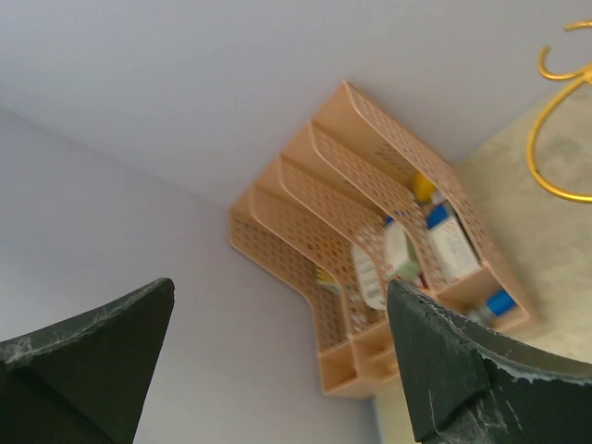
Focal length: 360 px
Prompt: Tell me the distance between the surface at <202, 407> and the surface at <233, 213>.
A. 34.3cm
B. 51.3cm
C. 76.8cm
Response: A

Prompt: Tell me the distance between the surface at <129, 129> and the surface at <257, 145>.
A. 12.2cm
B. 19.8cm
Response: B

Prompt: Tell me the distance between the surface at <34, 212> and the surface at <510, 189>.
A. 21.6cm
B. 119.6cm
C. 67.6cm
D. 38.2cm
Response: C

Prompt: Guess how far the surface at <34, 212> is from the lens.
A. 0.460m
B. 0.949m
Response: A

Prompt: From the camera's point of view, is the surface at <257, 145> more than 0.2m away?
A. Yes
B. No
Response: A

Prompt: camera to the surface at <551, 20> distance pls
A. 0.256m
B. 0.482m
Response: B

